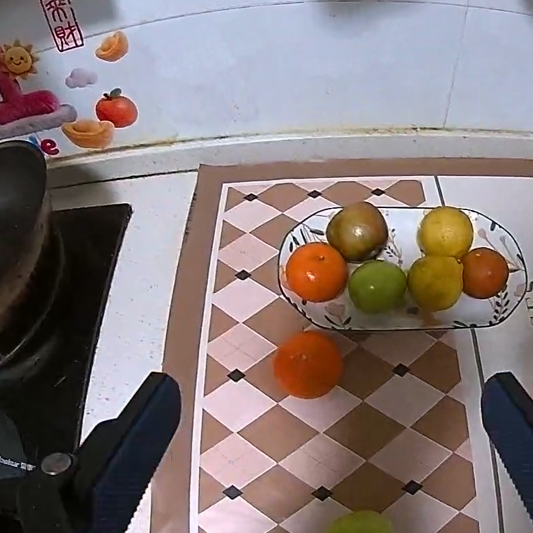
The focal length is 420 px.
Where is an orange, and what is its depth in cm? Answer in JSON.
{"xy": [308, 364], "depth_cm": 37.2}
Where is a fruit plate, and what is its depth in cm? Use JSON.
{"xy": [339, 315], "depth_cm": 44.0}
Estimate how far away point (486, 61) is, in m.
0.463
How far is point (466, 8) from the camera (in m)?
0.403
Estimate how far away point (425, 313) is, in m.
0.439
